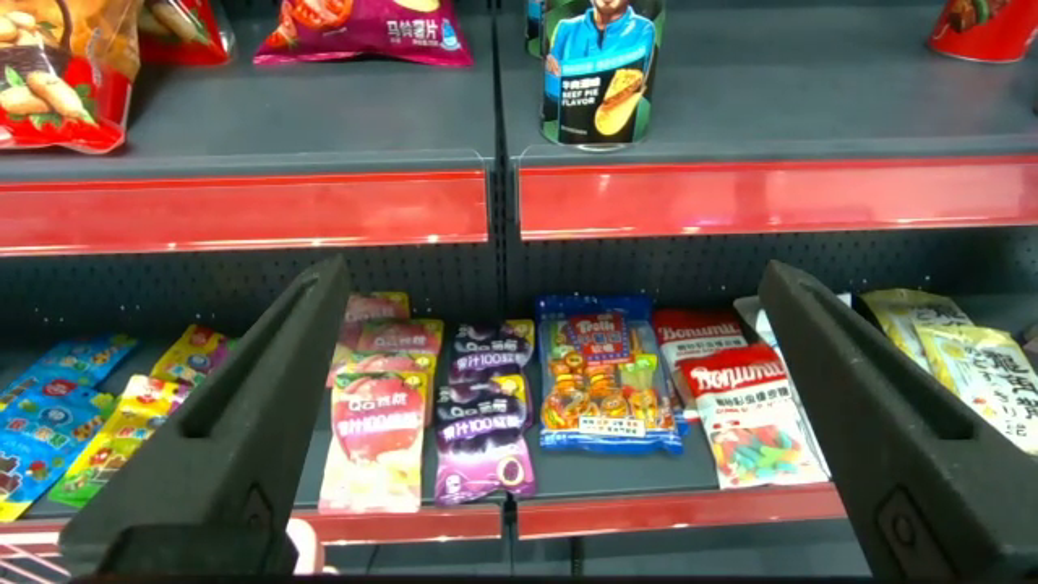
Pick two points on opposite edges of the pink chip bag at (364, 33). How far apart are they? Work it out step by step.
Actual size ≈ 14.5 cm
Edges: (273, 33), (459, 33)
Size in pixels = 459 − 273 = 186 px
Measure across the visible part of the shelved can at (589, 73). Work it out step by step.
Actual size ≈ 5.9 cm
Edges: (544, 73), (654, 73)
Size in pixels = 654 − 544 = 110 px
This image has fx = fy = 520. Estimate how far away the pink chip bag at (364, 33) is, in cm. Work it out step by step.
Distance from the camera = focal length × actual size ÷ size in pixels = 520 × 14.5 ÷ 186 = 40.5 cm
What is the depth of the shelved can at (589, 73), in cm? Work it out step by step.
Distance from the camera = focal length × actual size ÷ size in pixels = 520 × 5.9 ÷ 110 = 27.9 cm
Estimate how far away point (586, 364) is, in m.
0.668
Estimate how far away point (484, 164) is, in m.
0.288
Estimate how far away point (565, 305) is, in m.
0.733
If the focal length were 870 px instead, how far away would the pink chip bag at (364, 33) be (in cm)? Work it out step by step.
Distance from the camera = focal length × actual size ÷ size in pixels = 870 × 14.5 ÷ 186 = 67.8 cm
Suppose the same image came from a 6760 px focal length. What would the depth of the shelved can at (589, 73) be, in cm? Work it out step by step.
Distance from the camera = focal length × actual size ÷ size in pixels = 6760 × 5.9 ÷ 110 = 362.6 cm
